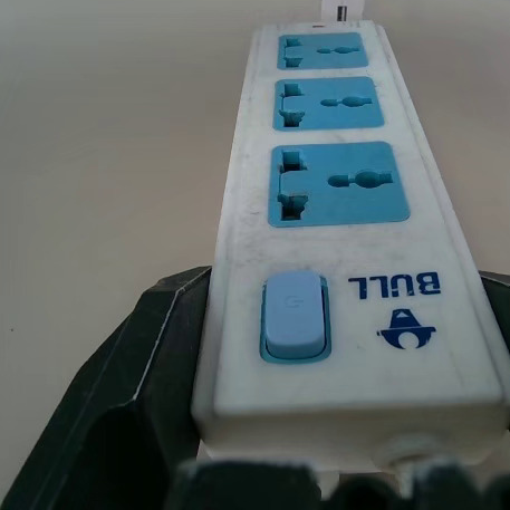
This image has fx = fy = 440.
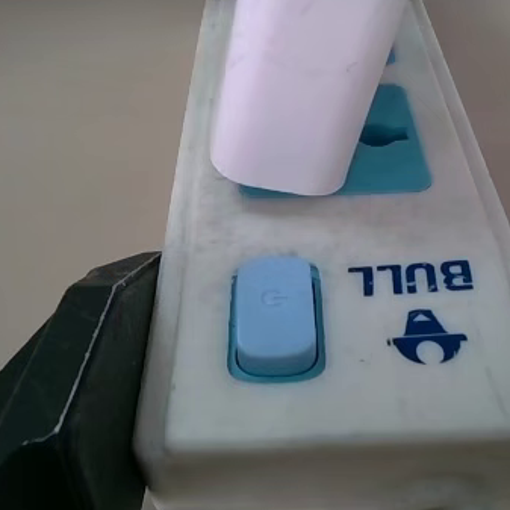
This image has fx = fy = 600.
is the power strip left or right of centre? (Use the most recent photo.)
right

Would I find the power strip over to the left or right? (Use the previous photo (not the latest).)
right

